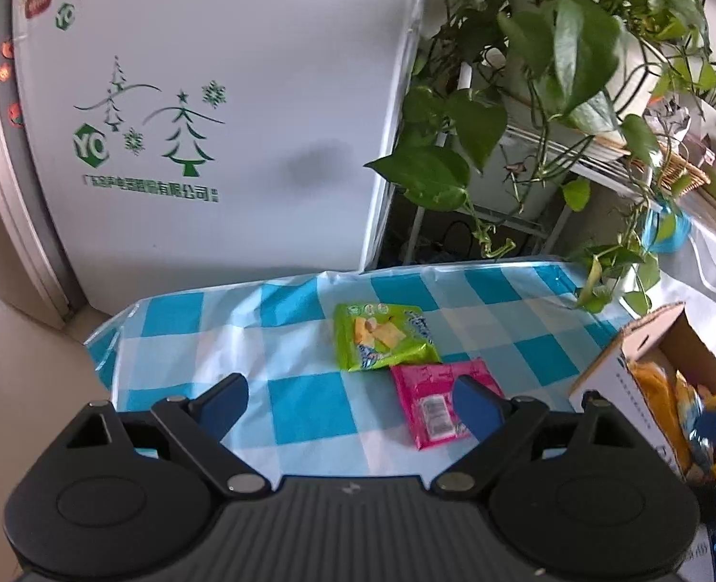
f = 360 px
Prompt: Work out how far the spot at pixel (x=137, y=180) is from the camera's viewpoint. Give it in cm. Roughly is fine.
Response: About 33 centimeters

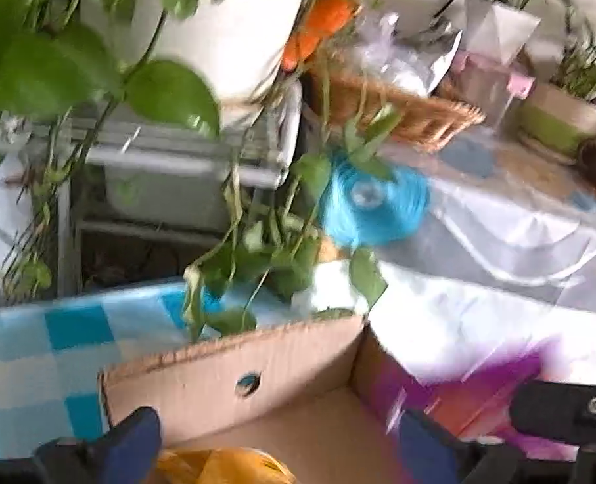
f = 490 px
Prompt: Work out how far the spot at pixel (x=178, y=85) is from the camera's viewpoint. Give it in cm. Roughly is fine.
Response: About 27 centimeters

